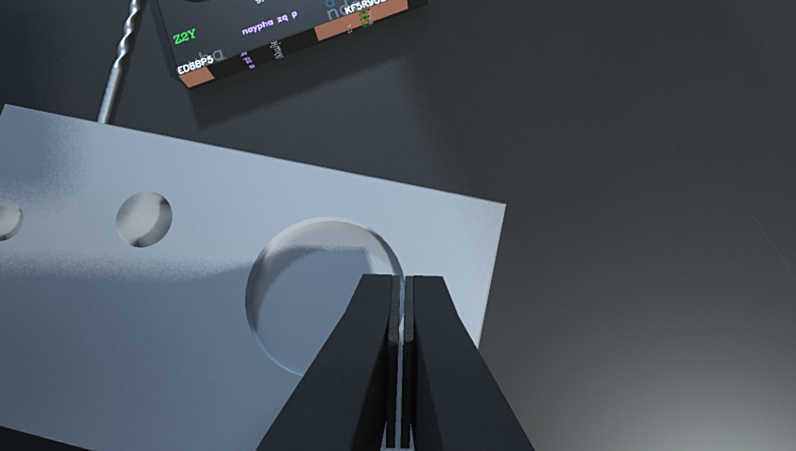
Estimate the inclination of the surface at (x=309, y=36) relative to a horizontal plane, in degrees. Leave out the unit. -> 90
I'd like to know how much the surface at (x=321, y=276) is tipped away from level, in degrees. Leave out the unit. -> 0
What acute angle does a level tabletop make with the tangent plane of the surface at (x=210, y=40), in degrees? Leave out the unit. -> 0
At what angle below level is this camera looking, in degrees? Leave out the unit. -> 75
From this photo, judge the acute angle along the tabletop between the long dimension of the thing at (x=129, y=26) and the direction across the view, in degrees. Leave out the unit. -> 82
